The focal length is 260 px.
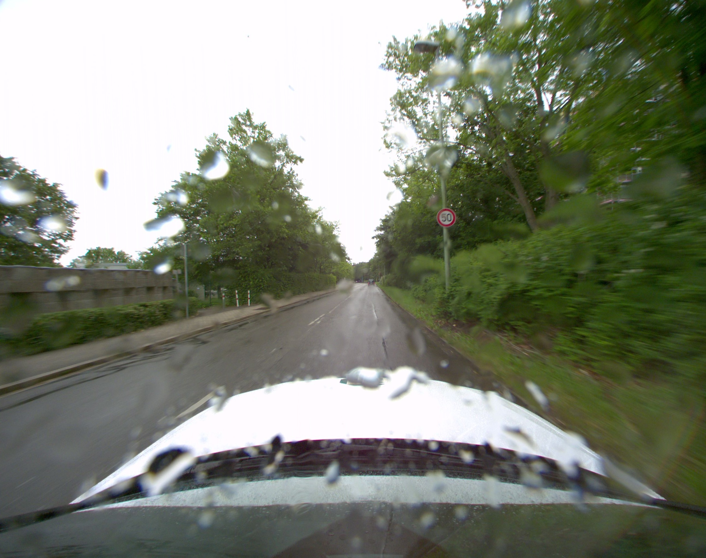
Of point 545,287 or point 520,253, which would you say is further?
point 520,253

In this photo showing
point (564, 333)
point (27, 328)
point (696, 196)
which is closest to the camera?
point (696, 196)

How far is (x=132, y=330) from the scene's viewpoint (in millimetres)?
8534

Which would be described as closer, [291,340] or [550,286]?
[550,286]

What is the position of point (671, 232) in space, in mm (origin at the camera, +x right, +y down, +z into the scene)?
(3456, -484, 2908)

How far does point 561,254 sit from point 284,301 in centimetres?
1804

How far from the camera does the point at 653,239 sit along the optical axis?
3.21 meters

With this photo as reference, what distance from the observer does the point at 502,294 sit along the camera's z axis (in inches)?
189

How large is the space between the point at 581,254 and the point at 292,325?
304 inches

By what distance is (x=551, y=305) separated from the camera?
13.5 feet

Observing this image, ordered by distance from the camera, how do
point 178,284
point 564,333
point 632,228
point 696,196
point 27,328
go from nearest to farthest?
1. point 696,196
2. point 632,228
3. point 564,333
4. point 27,328
5. point 178,284

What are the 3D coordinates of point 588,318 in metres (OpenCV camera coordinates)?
(3.05, 0.54, 3.49)

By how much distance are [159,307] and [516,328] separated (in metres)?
11.4

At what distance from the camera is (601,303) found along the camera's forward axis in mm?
3315

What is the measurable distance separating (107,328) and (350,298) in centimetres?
1516

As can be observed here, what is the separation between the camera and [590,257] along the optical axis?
3707 mm

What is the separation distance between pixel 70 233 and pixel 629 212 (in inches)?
1538

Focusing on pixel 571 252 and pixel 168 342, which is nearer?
pixel 571 252

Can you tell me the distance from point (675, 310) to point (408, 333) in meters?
5.44

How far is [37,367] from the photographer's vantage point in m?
5.08

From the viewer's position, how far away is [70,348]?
6.49 m

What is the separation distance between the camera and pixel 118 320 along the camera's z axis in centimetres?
807

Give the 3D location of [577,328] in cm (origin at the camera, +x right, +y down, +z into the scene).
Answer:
(312, 72, 377)
